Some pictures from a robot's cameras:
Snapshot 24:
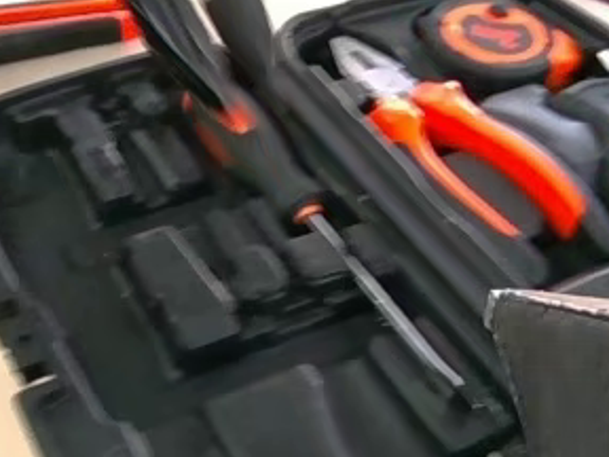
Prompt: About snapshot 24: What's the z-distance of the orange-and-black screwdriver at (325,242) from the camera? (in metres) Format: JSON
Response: {"result_m": 0.278}

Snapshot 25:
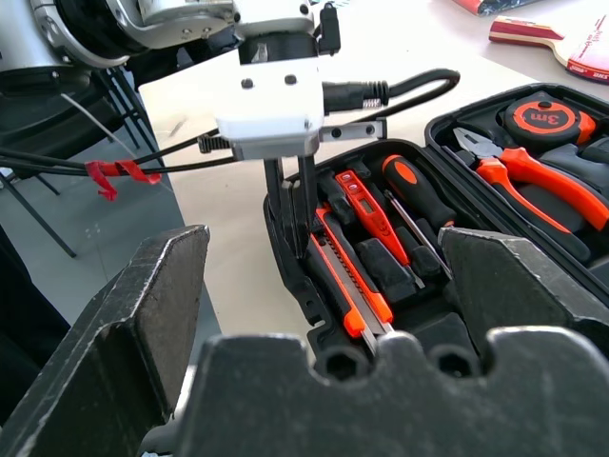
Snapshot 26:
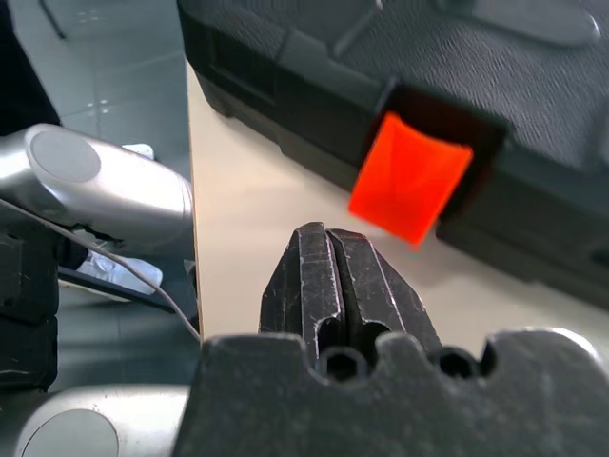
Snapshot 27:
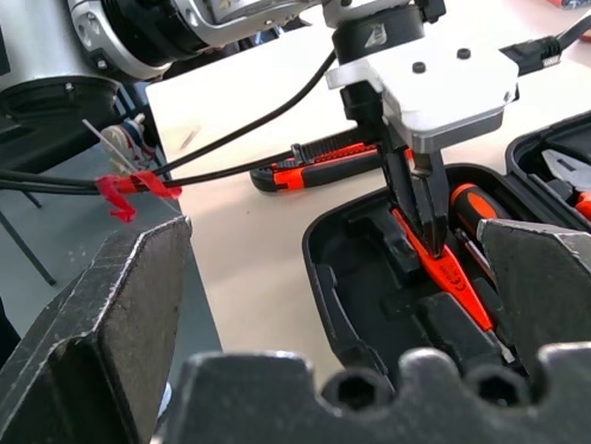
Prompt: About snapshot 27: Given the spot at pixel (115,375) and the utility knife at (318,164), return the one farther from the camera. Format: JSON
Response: {"result": "utility knife at (318,164)"}

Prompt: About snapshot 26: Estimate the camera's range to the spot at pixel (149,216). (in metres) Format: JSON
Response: {"result_m": 0.359}

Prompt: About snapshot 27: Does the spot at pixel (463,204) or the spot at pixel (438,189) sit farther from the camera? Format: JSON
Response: {"result": "spot at pixel (463,204)"}

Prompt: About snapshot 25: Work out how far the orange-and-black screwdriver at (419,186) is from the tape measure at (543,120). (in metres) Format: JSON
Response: {"result_m": 0.113}

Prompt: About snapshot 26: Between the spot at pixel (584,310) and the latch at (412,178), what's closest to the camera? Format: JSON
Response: {"result": "latch at (412,178)"}

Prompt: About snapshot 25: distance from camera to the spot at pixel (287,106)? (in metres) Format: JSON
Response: {"result_m": 0.155}

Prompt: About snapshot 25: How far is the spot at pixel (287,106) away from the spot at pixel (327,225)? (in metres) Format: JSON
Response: {"result_m": 0.126}

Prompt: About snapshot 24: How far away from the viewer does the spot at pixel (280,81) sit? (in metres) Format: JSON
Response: {"result_m": 0.320}

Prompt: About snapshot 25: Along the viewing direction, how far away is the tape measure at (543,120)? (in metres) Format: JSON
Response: {"result_m": 0.282}

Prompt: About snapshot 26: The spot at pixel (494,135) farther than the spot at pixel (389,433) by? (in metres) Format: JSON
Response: {"result_m": 0.077}

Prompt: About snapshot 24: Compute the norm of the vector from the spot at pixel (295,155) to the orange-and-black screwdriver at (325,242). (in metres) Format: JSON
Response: {"result_m": 0.043}

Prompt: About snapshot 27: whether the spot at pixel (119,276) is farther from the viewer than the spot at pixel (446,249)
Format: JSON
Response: {"result": false}

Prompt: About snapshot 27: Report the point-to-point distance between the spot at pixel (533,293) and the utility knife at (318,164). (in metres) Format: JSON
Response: {"result_m": 0.277}

